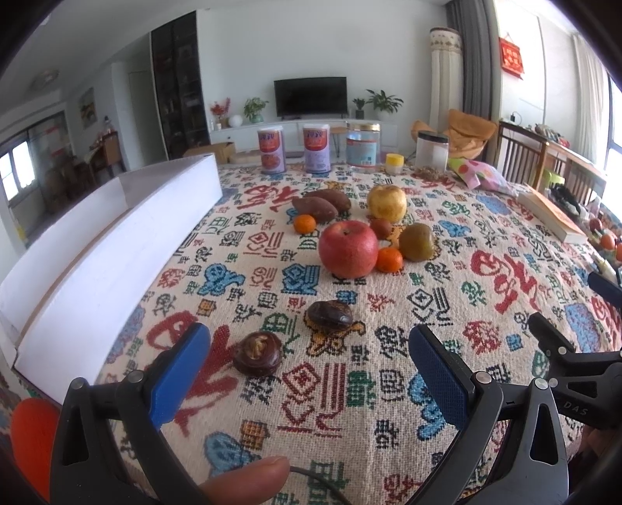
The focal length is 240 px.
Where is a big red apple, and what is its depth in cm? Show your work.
Pixel: (348, 244)
Edge pixels: (318, 252), (378, 246)
Size in the image = sqrt((378 - 318)^2 + (252 - 246)^2) = 60 px
Actual size: about 6.4 cm
Depth = focal length * actual size / size in the image = 240 * 6.4 / 60 = 25.6 cm
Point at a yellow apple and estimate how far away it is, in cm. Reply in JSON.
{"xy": [387, 202], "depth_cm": 33.4}
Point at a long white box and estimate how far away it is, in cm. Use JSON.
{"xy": [113, 270], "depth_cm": 20.5}
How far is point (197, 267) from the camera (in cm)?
30.2
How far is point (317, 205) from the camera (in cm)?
35.1
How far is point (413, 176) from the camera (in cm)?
53.7
